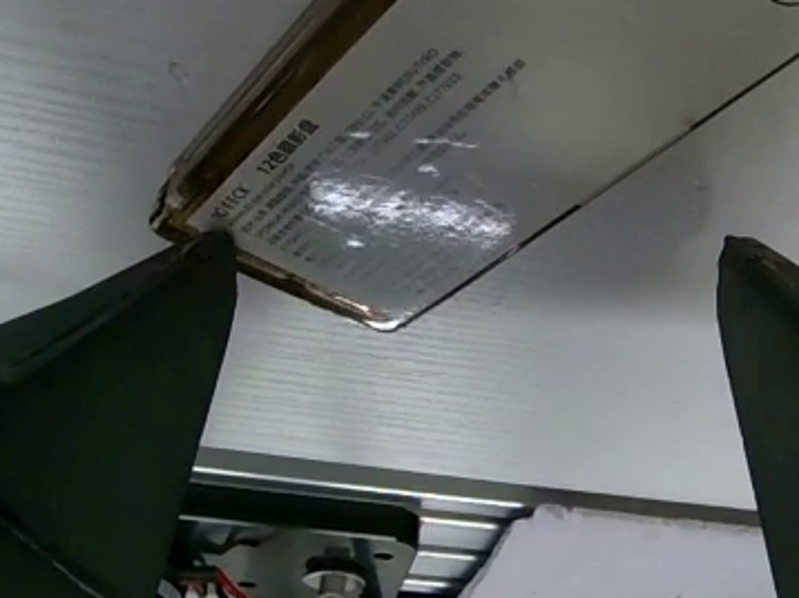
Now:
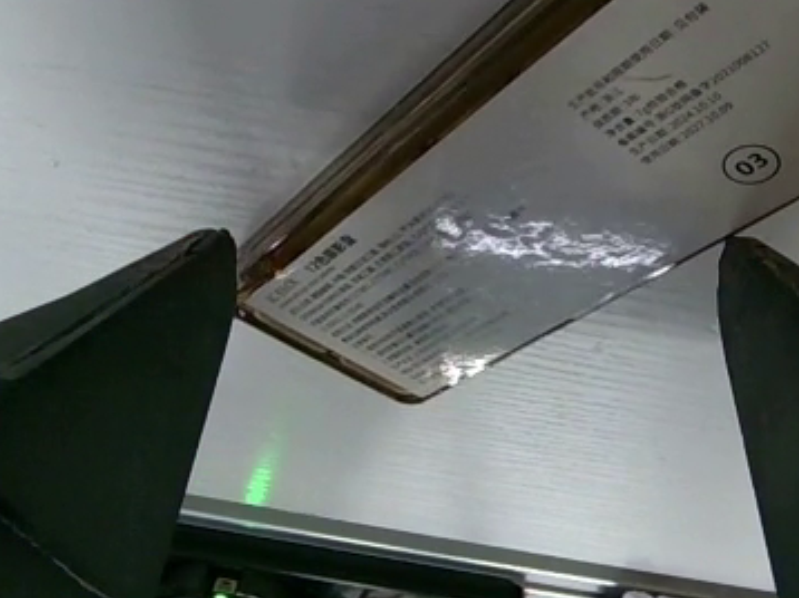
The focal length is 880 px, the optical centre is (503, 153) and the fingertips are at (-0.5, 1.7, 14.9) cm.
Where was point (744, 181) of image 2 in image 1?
[787, 2]
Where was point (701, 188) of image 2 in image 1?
[737, 16]
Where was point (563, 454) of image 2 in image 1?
[491, 351]
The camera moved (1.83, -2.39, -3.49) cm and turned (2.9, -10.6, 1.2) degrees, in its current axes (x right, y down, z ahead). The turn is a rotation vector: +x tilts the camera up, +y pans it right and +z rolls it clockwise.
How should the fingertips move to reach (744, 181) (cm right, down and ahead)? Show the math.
Same point in image 1: (787, 2)
Lens distortion: small
Corrected for the turn = (787, 2) rotated by (-2.9, 10.6, -1.2) degrees = (974, 29)
Shift in x = 974 - 744 = 230 px
Pixels from centre = 974 - 503 = 471 px
Depth = (focal length × move right - pixels from centre × move ahead) / shift = (880 × 1.83 - 471 × (-3.49)) / 230 = (1610.4 - (-1643.79)) / 230 = 3254.19 / 230 = 14.1 cm
Right of the camera = (x - centre x) × depth / focal length = (744 - 503) × 14.1 / 880 = 3.9 cm
Down from the camera = (y - centre y) × depth / focal length = (181 - 153) × 14.1 / 880 = 0.4 cm
From the fingertips = (right, down, depth) - fingertips = (3.9, 0.4, 14.1) - (-0.5, 1.7, 14.9) = (4.4, -1.3, -0.8) cm
If I closed now, would that point be between the fingertips? maybe
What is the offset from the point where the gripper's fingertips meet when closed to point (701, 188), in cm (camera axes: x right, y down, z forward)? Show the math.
Same point in image 1: (737, 16)
Lens distortion: small
Corrected for the turn = (737, 16) rotated by (-2.9, 10.6, -1.2) degrees = (917, 47)
Shift in x = 917 - 701 = 216 px
Pixels from centre = 917 - 503 = 414 px
Depth = (focal length × move right - pixels from centre × move ahead) / shift = (880 × 1.83 - 414 × (-3.49)) / 216 = (1610.4 - (-1444.86)) / 216 = 3055.26 / 216 = 14.1 cm
Right of the camera = (x - centre x) × depth / focal length = (701 - 503) × 14.1 / 880 = 3.2 cm
Down from the camera = (y - centre y) × depth / focal length = (188 - 153) × 14.1 / 880 = 0.6 cm
From the fingertips = (right, down, depth) - fingertips = (3.2, 0.6, 14.1) - (-0.5, 1.7, 14.9) = (3.7, -1.1, -0.8) cm
If I closed now, would that point be between the fingertips? maybe
